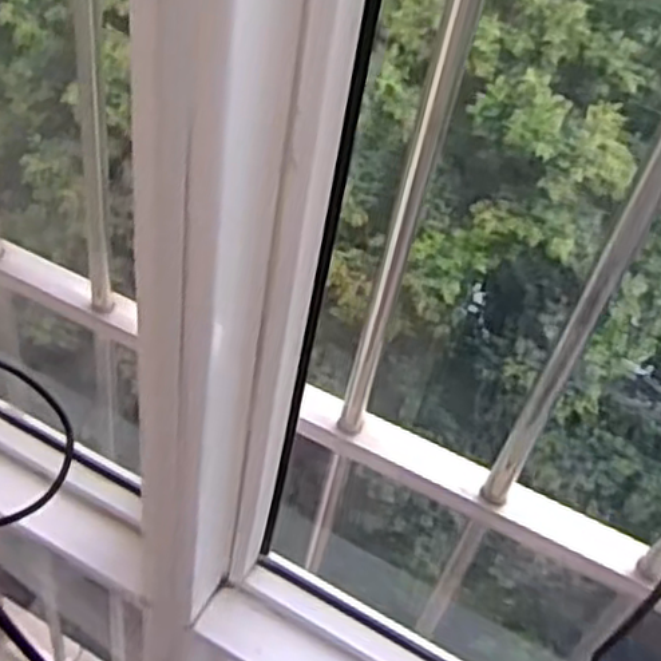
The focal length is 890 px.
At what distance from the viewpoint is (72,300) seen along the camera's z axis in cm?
78.8

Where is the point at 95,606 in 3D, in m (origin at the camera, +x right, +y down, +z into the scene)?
(-0.352, 0.400, 1.350)

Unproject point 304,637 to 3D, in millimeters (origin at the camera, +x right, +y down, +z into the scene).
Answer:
(-24, 232, 726)

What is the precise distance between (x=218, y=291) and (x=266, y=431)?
161 millimetres

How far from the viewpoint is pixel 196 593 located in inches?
28.09

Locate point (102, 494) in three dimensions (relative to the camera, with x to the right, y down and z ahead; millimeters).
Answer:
(-185, 128, 722)

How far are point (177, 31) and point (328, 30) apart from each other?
61 mm

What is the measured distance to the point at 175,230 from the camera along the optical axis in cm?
39.4

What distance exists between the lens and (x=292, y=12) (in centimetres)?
33.8

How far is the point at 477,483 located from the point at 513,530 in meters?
0.042

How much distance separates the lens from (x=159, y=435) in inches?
20.52

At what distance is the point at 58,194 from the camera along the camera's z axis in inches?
29.21

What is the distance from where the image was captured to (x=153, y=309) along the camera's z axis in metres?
0.444

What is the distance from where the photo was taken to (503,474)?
0.681 meters

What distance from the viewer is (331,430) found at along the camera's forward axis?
0.725 metres
